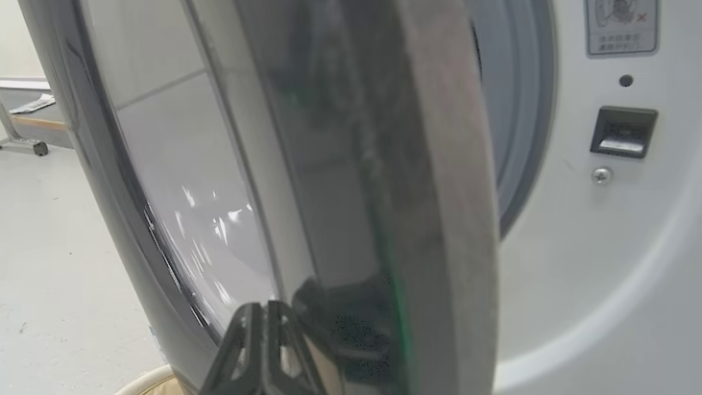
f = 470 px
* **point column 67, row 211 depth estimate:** 1.369 m
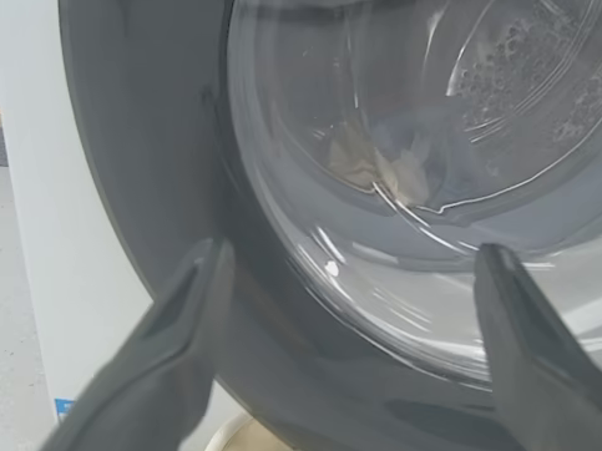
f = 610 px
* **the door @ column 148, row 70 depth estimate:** 0.366 m
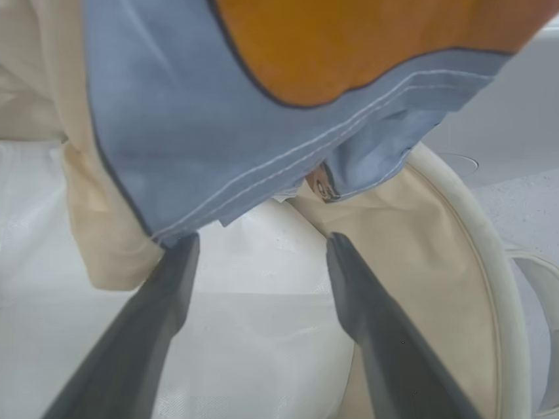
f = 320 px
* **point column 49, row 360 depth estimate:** 0.202 m
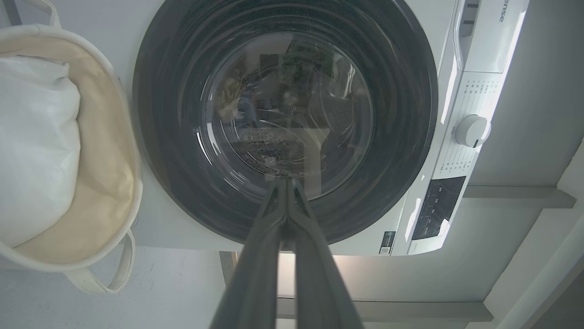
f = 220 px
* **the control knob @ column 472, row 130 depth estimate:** 0.409 m
